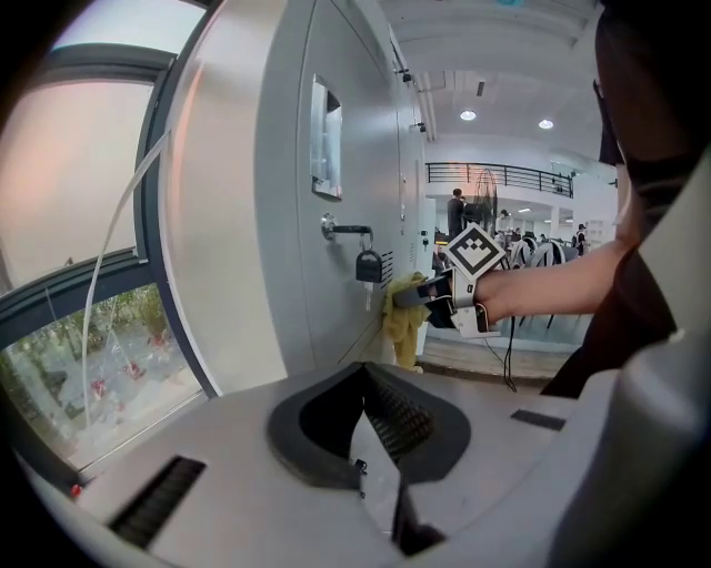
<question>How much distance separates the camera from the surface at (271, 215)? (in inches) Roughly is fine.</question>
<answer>3 in</answer>
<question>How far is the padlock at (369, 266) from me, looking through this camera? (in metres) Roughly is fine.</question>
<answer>0.14 m</answer>
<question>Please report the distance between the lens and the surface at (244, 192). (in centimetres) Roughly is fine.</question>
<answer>7 cm</answer>
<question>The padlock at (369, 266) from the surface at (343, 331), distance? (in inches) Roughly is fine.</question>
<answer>3 in</answer>
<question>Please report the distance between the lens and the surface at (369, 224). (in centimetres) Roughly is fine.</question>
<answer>20 cm</answer>
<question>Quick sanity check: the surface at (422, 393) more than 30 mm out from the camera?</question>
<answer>Yes</answer>
